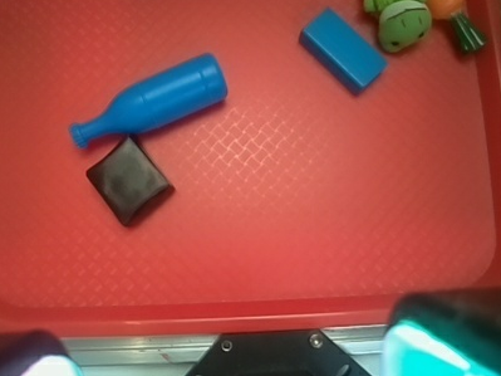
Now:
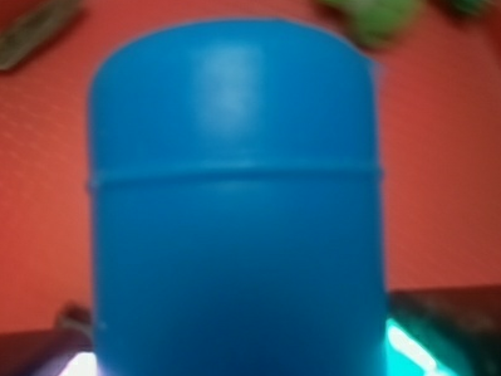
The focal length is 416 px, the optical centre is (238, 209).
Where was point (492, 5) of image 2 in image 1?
[486, 49]
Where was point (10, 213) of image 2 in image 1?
[113, 79]
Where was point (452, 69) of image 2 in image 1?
[441, 86]
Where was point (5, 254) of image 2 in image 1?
[101, 105]
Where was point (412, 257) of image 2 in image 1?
[363, 200]
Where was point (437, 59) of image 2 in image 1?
[433, 75]
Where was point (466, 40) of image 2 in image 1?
[460, 69]
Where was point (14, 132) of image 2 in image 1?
[132, 28]
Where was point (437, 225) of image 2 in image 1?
[388, 186]
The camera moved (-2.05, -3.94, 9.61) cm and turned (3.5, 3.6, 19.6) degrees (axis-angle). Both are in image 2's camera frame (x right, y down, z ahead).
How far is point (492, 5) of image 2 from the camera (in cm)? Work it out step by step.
In image 1: (486, 49)
Lens distortion: too large to triangulate
Estimated depth ~ 21.1 cm
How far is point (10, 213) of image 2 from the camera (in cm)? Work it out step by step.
In image 1: (113, 79)
Lens distortion: too large to triangulate
Estimated depth ~ 20.2 cm
